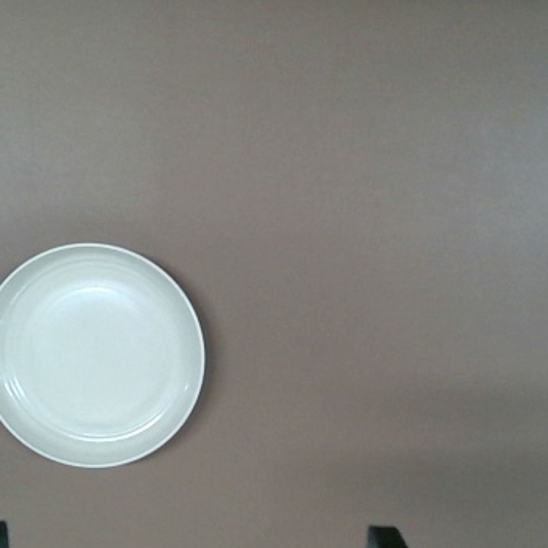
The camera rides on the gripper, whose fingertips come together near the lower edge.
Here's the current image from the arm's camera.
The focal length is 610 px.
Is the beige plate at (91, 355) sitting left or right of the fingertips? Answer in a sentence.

With the gripper as reference, the beige plate sits to the left.

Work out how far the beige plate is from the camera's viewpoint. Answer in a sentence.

Seen from the camera, the beige plate lies at a depth of 54.9 cm.

